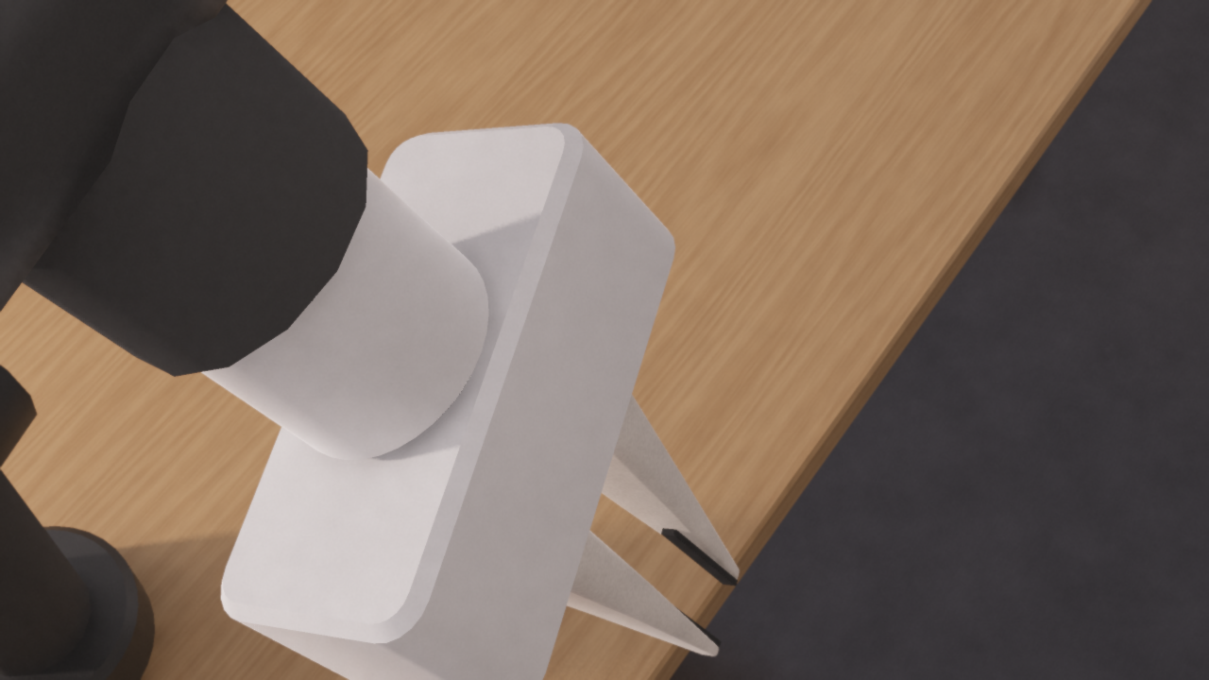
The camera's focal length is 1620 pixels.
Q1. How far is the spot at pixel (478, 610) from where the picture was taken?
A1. 0.298 m

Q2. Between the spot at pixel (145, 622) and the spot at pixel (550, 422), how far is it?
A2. 0.480 m

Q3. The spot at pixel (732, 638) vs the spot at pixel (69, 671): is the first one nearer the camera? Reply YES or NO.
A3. NO

